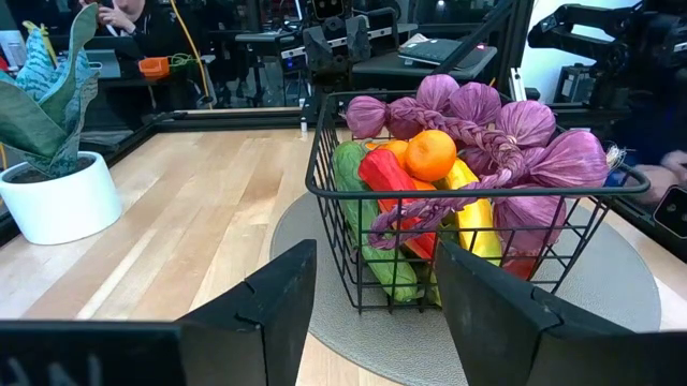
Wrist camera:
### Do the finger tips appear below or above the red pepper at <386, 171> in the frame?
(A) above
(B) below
(B) below

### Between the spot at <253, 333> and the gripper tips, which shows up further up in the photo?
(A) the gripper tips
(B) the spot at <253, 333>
(A) the gripper tips

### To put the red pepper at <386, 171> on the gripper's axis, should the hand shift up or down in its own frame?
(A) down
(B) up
(A) down

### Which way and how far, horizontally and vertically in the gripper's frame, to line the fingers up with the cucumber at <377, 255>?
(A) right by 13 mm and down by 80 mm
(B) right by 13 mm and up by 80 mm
(A) right by 13 mm and down by 80 mm

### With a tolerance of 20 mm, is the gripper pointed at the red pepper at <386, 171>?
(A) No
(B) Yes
(A) No

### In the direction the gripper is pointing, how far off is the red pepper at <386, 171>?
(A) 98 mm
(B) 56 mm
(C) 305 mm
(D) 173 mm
(D) 173 mm

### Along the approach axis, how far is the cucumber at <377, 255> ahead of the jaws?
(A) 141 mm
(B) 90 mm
(A) 141 mm

